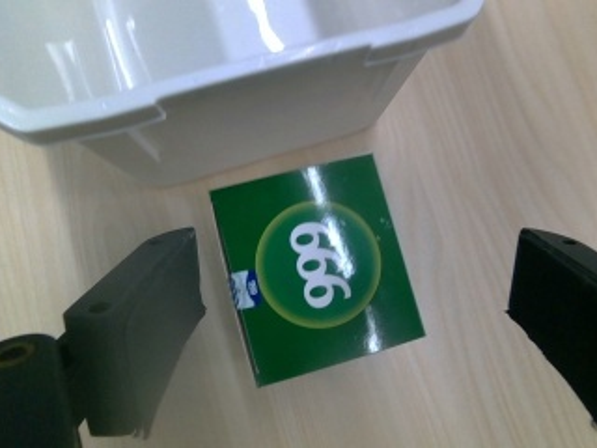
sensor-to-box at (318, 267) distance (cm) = 17.1
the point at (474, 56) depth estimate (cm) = 26.0
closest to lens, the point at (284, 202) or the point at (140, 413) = point at (140, 413)
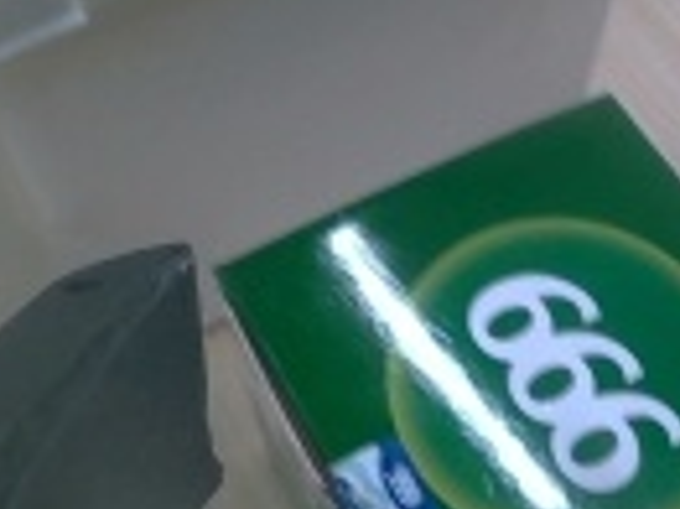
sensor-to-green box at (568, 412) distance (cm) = 16.1
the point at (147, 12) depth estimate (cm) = 15.9
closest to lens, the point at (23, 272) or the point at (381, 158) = point at (23, 272)
